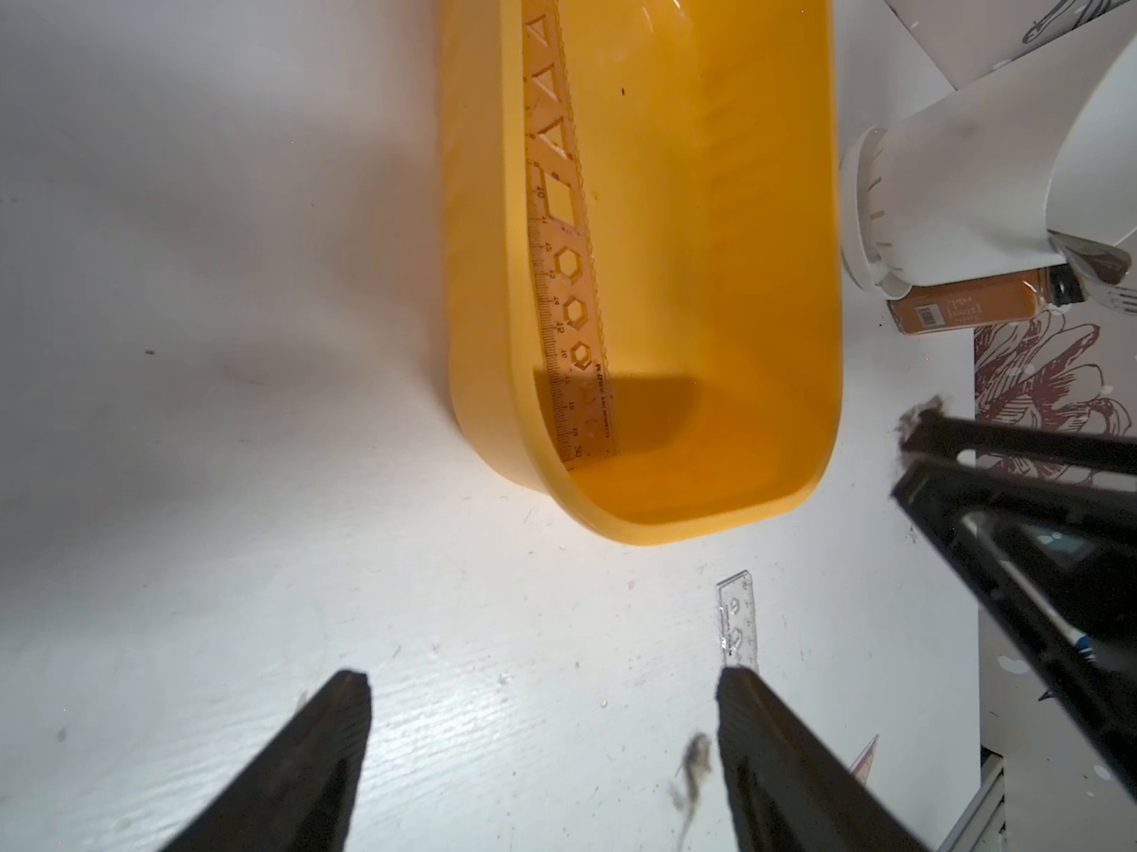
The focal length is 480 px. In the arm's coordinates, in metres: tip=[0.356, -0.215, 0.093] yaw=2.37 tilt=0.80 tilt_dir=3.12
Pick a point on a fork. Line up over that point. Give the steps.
Fork: at (1101, 264)
Spot straight below the gripper: (401, 588)
Gap right in the picture ≈ 0.324 m
Gap up in the picture ≈ 0.131 m
Picture right, in the arm's axes = (cos(yaw), sin(yaw)) = (cos(2.37), sin(2.37)) = (-0.717, 0.697)
Picture up, in the arm's axes = (-sin(yaw), cos(yaw)) = (-0.697, -0.717)
Move = gap right · picture right + gap up · picture up = 0.324 · (-0.717, 0.697) + 0.131 · (-0.697, -0.717) = (-0.324, 0.132) m
Target = tip + move = (0.356, -0.215) + (-0.324, 0.132) = (0.032, -0.083) m
Distance to move = √((-0.324)² + 0.132²) = 0.350 m
Lined up before the move (within 0.02 m)? 0.350 ≥ 0.02, so no
